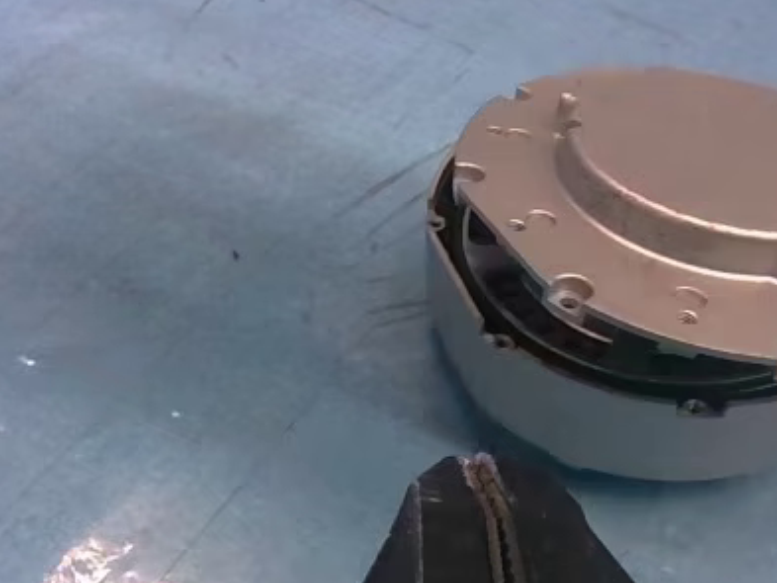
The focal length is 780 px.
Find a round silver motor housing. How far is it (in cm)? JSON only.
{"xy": [631, 423], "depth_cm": 13.4}
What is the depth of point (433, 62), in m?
0.247
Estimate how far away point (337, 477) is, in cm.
15.8
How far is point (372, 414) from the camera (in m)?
0.167
